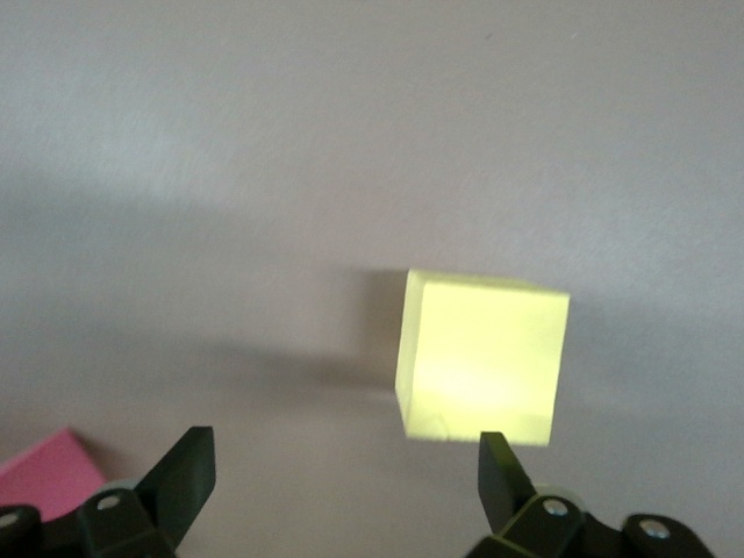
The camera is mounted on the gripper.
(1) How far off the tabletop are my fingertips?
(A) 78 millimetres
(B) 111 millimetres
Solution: (A)
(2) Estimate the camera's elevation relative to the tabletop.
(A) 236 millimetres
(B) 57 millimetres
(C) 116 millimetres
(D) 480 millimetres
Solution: (A)
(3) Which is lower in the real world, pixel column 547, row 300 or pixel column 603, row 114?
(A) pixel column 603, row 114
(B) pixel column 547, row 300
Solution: (A)
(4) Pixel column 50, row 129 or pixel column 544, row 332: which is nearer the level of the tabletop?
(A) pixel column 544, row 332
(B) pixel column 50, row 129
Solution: (B)
